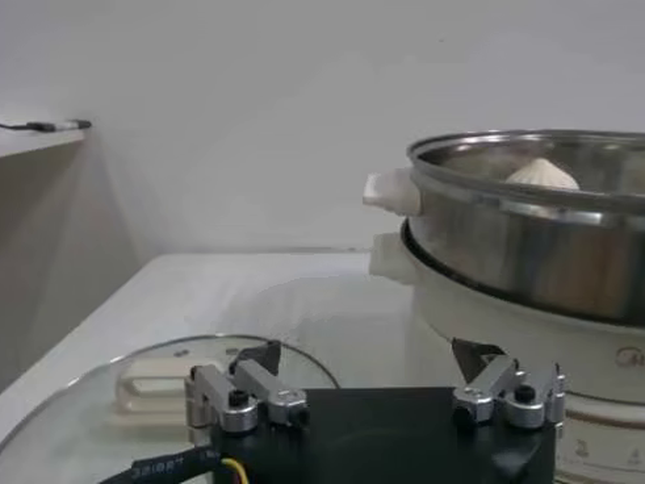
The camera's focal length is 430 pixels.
Which one is more distant from the lens: the surface at (290, 237) or the surface at (411, 184)?
Answer: surface at (290, 237)
Looking at this photo, what's the depth of the surface at (380, 94) (centimetres)? Digits only.
Answer: 66.0
depth check: the surface at (164, 257) vs the surface at (67, 392), which is farther
Answer: surface at (164, 257)
Work out which of the surface at (71, 230) and the surface at (288, 420) is closer to the camera.
Answer: surface at (288, 420)
What's the length of the vector from the surface at (290, 237) to the surface at (67, 392) (centimetres)? Digits only.
Answer: 40.8
